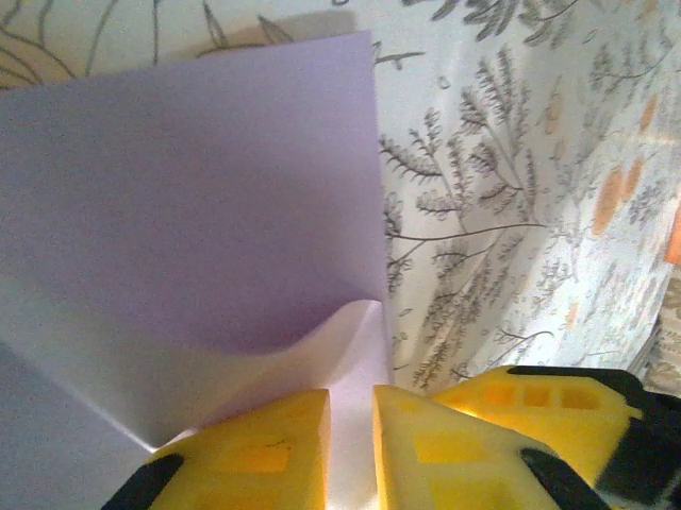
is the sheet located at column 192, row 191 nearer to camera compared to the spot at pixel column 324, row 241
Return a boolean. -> true
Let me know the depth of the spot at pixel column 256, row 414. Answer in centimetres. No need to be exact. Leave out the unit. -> 8
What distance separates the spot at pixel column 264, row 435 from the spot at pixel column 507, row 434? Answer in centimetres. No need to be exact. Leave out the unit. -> 4
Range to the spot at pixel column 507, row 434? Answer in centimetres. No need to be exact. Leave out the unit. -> 7
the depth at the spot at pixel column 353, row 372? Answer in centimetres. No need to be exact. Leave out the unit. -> 10
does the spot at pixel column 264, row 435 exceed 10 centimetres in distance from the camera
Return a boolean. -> false
